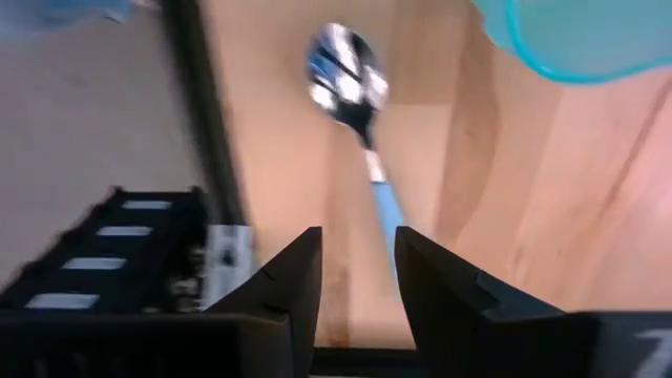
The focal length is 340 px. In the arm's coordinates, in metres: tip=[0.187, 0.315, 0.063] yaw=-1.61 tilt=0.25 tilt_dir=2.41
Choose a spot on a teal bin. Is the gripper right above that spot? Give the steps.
Teal bin: pixel (553, 33)
Going straight down, the gripper lands at: (378, 162)
Gap right in the image ≈ 0.060 m
Gap up in the image ≈ 0.056 m
Image right, in the arm's axes = (cos(yaw), sin(yaw)) = (cos(-1.61), sin(-1.61)) = (-0.039, -0.999)
Image up, in the arm's axes = (-sin(yaw), cos(yaw)) = (0.999, -0.039)
Move = gap right · image right + gap up · image up = 0.060 · (-0.039, -0.999) + 0.056 · (0.999, -0.039) = (0.054, -0.062) m
Goal = tip + move = (0.187, 0.315) + (0.054, -0.062) = (0.241, 0.253) m
Length of the move = √(0.054² + (-0.062)²) = 0.082 m
Lined up (within 0.02 m)? 0.082 ≥ 0.02, so no
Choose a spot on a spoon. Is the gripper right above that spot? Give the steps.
Spoon: pixel (349, 84)
Going straight down, the gripper lands at: (378, 162)
Gap right in the image ≈ -0.014 m
Gap up in the image ≈ 0.038 m
Image right, in the arm's axes = (cos(yaw), sin(yaw)) = (cos(-1.61), sin(-1.61)) = (-0.039, -0.999)
Image up, in the arm's axes = (-sin(yaw), cos(yaw)) = (0.999, -0.039)
Move = gap right · image right + gap up · image up = -0.014 · (-0.039, -0.999) + 0.038 · (0.999, -0.039) = (0.039, 0.013) m
Goal = tip + move = (0.187, 0.315) + (0.039, 0.013) = (0.226, 0.328) m
Length of the move = √(0.039² + 0.013²) = 0.041 m
Lined up (within 0.02 m)? 0.041 ≥ 0.02, so no
